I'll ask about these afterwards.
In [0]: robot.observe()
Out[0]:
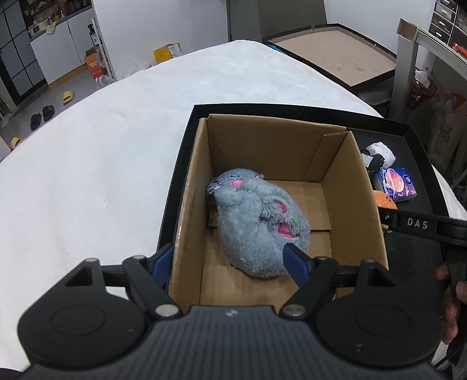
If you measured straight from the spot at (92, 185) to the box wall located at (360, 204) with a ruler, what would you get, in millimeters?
349 millimetres or so.
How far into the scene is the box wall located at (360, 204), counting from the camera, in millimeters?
Maybe 164 millimetres.
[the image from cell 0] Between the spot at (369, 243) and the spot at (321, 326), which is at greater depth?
The spot at (369, 243) lies farther out.
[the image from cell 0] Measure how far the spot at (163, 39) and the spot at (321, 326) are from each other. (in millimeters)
The distance is about 1547 millimetres.
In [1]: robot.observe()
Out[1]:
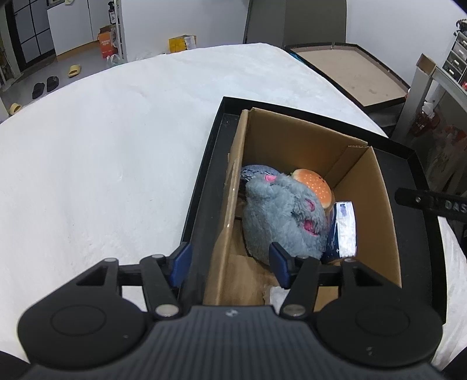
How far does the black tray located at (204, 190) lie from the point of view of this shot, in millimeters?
It's about 259 millimetres away.
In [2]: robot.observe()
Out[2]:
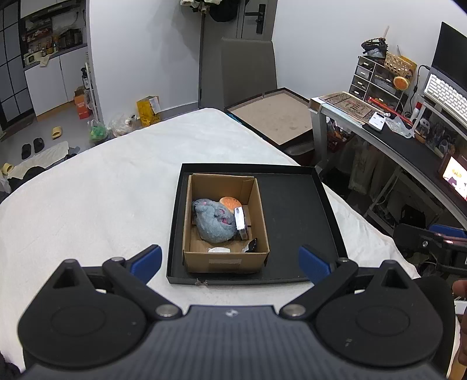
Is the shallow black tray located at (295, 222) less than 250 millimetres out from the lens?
Nope.
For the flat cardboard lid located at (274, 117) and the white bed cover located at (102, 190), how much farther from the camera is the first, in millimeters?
The flat cardboard lid located at (274, 117) is 342 millimetres farther back.
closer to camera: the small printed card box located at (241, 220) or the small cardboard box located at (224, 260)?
Going with the small cardboard box.
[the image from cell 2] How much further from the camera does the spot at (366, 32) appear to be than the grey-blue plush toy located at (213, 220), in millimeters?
Just about 166 millimetres.
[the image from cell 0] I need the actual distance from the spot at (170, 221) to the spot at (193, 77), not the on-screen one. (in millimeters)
roughly 361 millimetres
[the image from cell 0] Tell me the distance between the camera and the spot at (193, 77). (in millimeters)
438 millimetres from the camera.
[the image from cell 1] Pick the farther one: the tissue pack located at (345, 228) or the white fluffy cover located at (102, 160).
The white fluffy cover lies farther out.
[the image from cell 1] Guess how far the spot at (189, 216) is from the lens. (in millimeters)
That's 210 millimetres.
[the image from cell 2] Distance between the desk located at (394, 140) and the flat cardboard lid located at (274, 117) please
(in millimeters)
My estimate is 536 millimetres.
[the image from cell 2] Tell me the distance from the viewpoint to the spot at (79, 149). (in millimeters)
It's 1377 millimetres away.
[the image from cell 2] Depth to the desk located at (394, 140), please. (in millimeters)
Looks like 457 millimetres.
